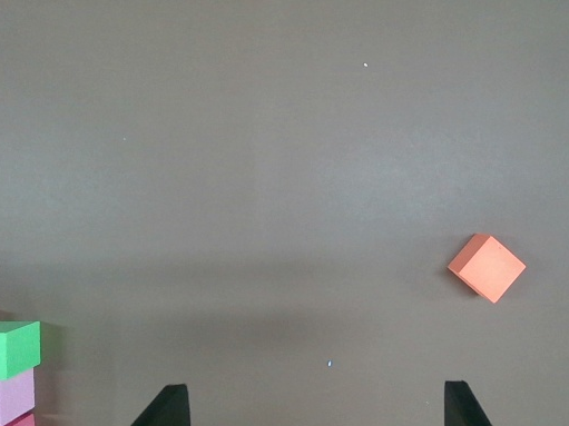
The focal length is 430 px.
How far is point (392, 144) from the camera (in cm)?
57.7
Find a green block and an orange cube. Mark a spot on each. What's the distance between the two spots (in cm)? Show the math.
Green block: at (12, 342), depth ≈ 53.6 cm
Orange cube: at (484, 265), depth ≈ 52.5 cm
Difference in the image plane ≈ 59.6 cm
Depth difference = 53.6 − 52.5 = 1.1 cm
Total distance = √(difference in the image plane² + depth difference²) = √(59.6² + 1.1²) = 59.6 cm
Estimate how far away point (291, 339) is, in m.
0.588
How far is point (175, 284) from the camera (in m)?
0.584
